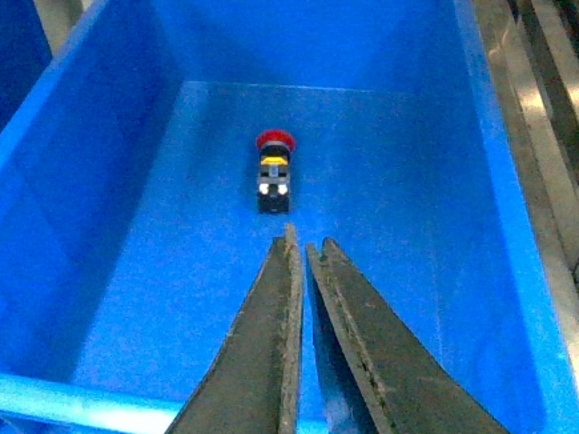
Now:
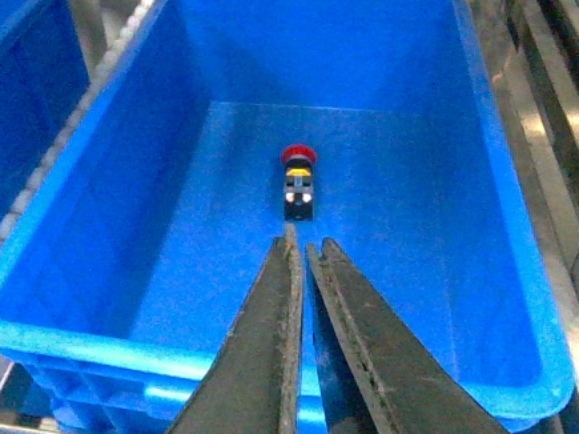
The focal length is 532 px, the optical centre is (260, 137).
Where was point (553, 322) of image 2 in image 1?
[557, 356]
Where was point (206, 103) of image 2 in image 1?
[177, 83]
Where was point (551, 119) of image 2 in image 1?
[552, 98]
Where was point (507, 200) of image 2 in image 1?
[505, 202]
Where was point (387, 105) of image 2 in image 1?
[375, 85]
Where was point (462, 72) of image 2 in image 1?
[456, 49]
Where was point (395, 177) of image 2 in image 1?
[382, 165]
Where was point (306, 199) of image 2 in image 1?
[282, 190]
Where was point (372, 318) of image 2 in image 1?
on the gripper
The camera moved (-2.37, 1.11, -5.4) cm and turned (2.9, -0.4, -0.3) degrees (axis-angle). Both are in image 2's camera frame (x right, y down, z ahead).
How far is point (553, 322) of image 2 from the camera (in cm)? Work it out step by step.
Same point in image 1: (557, 356)
Lens distortion: small
Corrected for the turn = (557, 356) rotated by (-2.9, 0.4, 0.3) degrees = (567, 391)
Parallax in y = 391 − 322 = 69 px
Pixels from centre = 391 − 137 = 254 px
Depth = (focal length × move down − pixels from centre × move ahead) / parallax = (532 × 1.11 − 254 × (-5.4)) / 69 = (590.52 − (-1371.6)) / 69 = 1962.12 / 69 = 28.4 cm
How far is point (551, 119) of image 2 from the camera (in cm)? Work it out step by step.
Same point in image 1: (552, 98)
Lens distortion: small
Corrected for the turn = (552, 98) rotated by (-2.9, 0.4, 0.3) degrees = (556, 126)
Parallax in y = 126 − 119 = 7 px, too small to triangulate
Depth ≈ 70.8 cm
